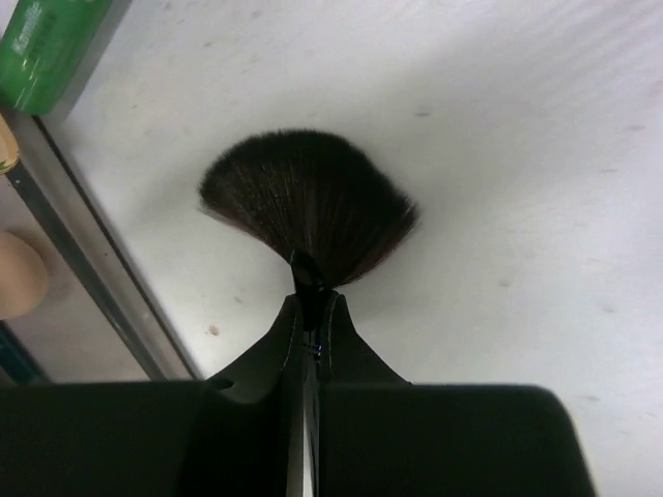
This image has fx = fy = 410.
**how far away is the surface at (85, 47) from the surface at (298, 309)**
approx. 10.7cm

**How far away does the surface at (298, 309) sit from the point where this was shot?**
approx. 12.5cm

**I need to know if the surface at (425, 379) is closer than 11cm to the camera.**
no

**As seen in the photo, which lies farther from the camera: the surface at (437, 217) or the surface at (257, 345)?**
the surface at (437, 217)

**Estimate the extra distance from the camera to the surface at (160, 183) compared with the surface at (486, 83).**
approx. 4.2cm

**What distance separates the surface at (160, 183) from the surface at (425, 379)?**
approx. 12.9cm

